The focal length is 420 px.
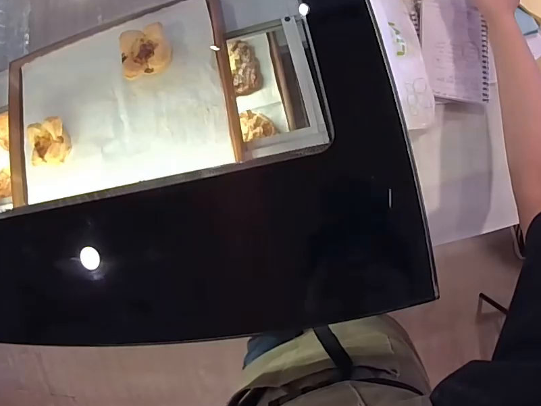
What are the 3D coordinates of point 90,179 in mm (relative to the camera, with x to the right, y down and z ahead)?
(-246, -27, 533)

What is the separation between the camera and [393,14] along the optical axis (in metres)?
0.47

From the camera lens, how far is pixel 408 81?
46.1cm

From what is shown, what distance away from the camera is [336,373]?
1.612ft

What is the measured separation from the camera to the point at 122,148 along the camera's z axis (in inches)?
20.93

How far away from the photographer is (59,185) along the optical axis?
542 millimetres

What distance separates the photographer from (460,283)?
4.447 ft

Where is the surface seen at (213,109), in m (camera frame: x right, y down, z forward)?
(-0.073, -0.119, 0.517)

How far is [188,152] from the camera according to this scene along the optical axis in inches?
20.37

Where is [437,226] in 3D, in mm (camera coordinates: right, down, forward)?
(239, 38, 566)

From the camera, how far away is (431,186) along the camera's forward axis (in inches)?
21.99

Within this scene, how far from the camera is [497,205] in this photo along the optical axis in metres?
0.55
